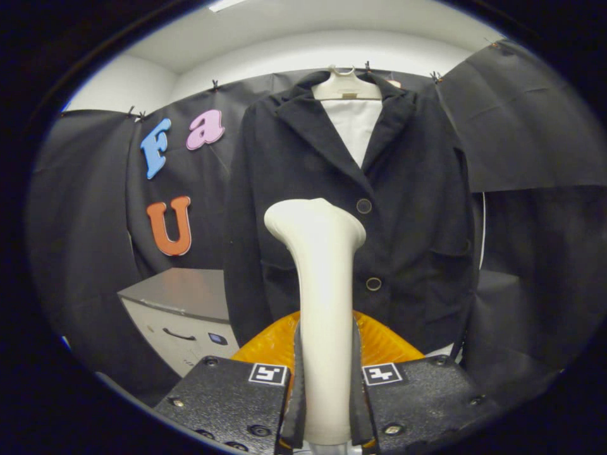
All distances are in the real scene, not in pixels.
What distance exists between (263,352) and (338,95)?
448 millimetres

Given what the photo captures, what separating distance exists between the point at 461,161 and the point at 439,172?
79 millimetres

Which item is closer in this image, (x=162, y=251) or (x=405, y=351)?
(x=405, y=351)

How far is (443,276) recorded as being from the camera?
26.1 cm

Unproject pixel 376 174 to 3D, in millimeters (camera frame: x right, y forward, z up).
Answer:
(110, 290, 95)

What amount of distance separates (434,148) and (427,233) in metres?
0.18

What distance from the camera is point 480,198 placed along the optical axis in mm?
644

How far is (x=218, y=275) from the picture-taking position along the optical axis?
600 millimetres

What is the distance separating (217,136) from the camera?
0.80 m

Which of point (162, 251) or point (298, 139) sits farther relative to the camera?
point (162, 251)

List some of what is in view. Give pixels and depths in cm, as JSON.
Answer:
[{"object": "garment steamer", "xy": [320, 297], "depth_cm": 11.2}, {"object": "grey cabinet", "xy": [182, 312], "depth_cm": 34.6}, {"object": "dark jacket", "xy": [412, 209], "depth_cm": 28.5}]

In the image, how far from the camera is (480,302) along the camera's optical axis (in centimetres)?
58.4

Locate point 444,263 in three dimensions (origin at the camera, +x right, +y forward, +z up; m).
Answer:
(0.220, 0.262, -0.067)

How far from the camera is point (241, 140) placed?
1.105 feet

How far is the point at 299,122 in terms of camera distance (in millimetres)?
307

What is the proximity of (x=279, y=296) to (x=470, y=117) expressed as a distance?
3.338 feet

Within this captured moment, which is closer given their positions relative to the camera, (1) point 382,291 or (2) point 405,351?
(2) point 405,351

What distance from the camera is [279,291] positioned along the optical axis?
0.30m
